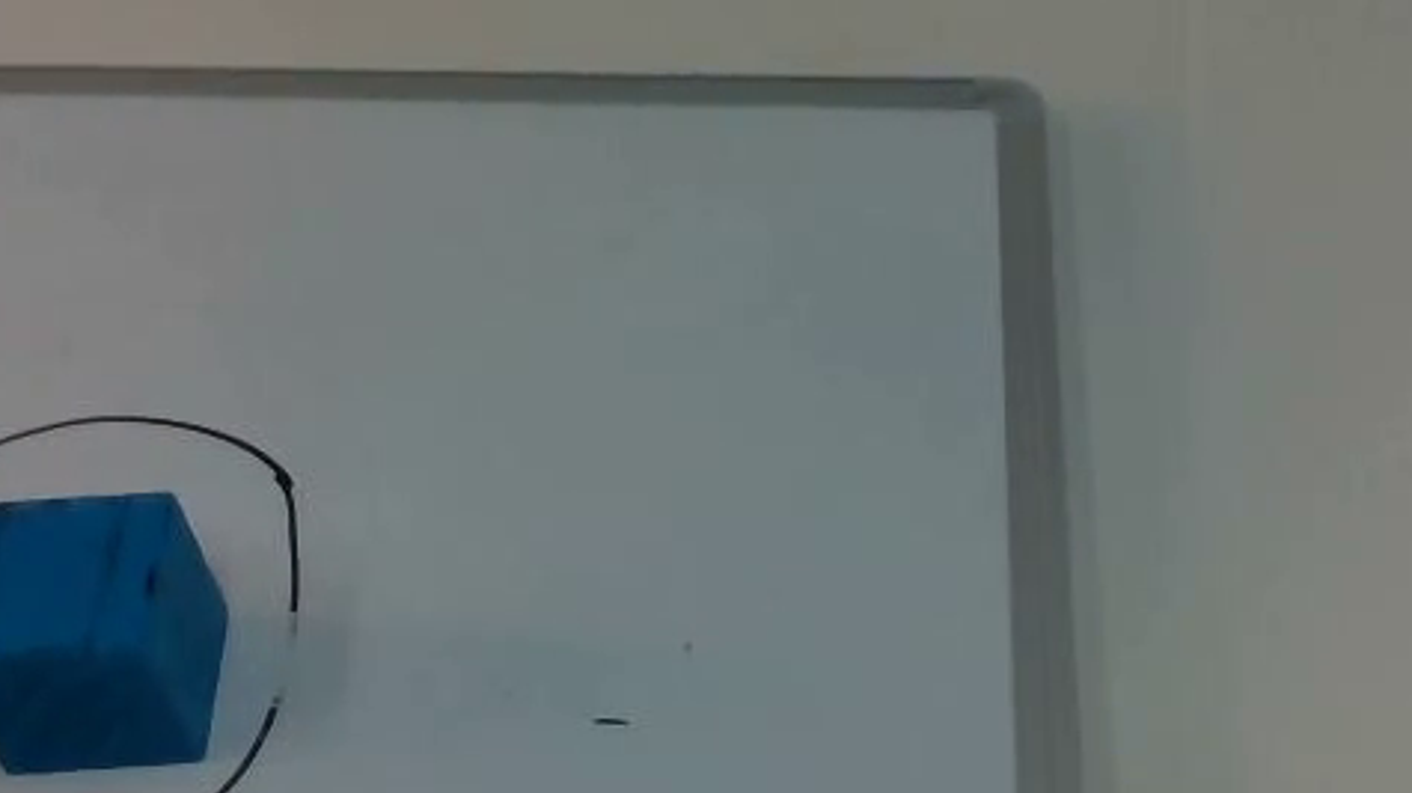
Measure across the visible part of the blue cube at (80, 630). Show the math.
Physical size ≈ 6.8 cm
Endpoints: (73, 501), (88, 768)
Size in pixels = √((88 − 73)² + (768 − 501)²) = 267 px
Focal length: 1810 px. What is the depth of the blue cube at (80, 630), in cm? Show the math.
Depth = focal length × physical size ÷ size in pixels = 1810 × 6.8 ÷ 267 = 46.1 cm
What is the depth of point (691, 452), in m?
0.536
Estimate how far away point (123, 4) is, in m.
0.708
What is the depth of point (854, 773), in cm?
46.1
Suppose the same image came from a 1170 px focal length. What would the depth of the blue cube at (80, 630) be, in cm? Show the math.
Depth = focal length × physical size ÷ size in pixels = 1170 × 6.8 ÷ 267 = 29.8 cm
